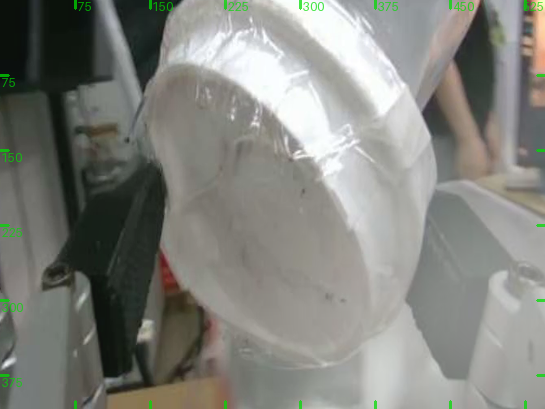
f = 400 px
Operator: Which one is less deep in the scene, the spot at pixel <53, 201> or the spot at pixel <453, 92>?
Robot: the spot at pixel <53, 201>
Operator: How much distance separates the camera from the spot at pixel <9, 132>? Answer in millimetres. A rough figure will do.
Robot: 867 mm
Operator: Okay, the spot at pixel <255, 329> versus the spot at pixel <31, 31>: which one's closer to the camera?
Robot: the spot at pixel <255, 329>
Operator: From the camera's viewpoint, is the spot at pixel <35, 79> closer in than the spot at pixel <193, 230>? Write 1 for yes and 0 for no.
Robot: 0
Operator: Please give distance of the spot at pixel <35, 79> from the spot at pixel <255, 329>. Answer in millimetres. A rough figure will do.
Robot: 857 mm
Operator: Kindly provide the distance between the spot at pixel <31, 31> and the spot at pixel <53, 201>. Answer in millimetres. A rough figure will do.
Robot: 464 mm
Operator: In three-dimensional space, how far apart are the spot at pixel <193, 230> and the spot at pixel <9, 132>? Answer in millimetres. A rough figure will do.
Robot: 967 mm
